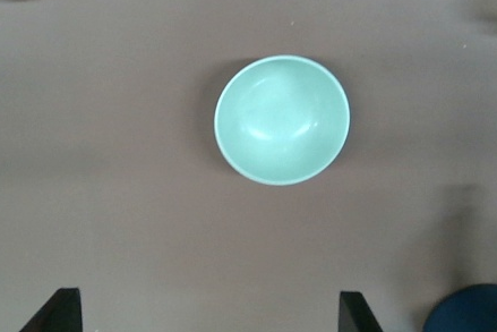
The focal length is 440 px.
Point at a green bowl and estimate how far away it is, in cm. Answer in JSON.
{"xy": [281, 113], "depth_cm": 48.8}
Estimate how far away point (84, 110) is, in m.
0.48
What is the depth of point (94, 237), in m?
0.54
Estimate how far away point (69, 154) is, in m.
0.50
